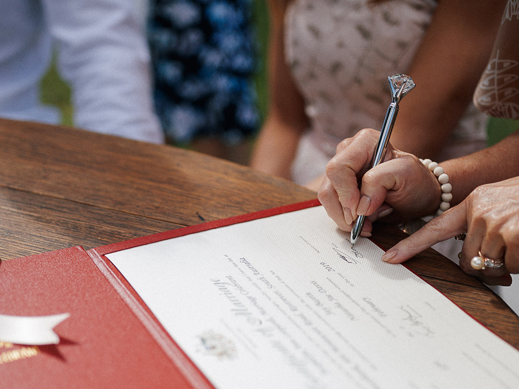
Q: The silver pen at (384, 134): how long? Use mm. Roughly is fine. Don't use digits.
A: One hundred fifty-one millimetres.
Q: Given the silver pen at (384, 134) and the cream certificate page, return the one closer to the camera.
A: The cream certificate page.
